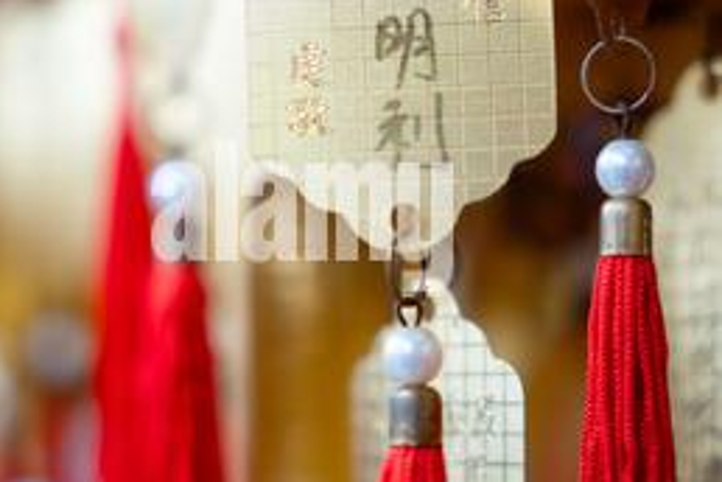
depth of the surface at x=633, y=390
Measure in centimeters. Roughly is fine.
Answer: 33 cm.
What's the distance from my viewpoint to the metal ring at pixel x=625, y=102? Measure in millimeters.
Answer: 336 mm.
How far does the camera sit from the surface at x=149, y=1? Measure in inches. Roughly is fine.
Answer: 16 in.
